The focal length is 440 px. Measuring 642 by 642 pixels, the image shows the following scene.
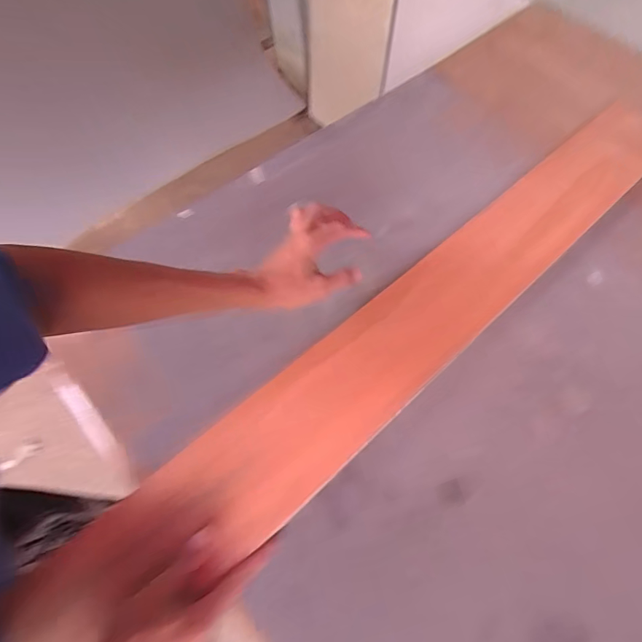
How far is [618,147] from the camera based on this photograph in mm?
709

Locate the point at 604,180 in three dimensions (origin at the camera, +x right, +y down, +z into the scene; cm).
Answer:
(48.2, -23.9, 68.2)

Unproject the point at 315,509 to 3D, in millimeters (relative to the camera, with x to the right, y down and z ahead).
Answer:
(-2, 208, 512)

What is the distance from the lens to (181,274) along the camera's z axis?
0.494 meters

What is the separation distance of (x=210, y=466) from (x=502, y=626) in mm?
346

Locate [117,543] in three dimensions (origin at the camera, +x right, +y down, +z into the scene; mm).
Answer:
(-200, 222, 493)

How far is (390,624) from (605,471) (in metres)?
0.303

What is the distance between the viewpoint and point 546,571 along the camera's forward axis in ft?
1.535

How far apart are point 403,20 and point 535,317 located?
1.117 metres

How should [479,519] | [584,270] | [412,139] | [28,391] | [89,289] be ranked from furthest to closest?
[28,391] > [412,139] > [584,270] > [479,519] > [89,289]

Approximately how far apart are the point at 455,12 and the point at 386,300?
1.041 meters

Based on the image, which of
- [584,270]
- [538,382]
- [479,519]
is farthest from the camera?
[584,270]

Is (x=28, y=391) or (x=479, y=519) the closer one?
(x=479, y=519)

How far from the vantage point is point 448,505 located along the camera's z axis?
19.94 inches

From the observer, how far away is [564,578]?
1.521ft

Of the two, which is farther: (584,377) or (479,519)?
(584,377)

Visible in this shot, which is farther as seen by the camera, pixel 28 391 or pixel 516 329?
pixel 28 391

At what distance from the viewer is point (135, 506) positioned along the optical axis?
0.510 m

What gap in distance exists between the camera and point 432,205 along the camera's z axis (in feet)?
2.235

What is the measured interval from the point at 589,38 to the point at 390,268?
29.15 inches

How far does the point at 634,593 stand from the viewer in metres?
0.451

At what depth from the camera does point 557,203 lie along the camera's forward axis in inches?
26.39

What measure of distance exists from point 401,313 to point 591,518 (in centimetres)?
32.8
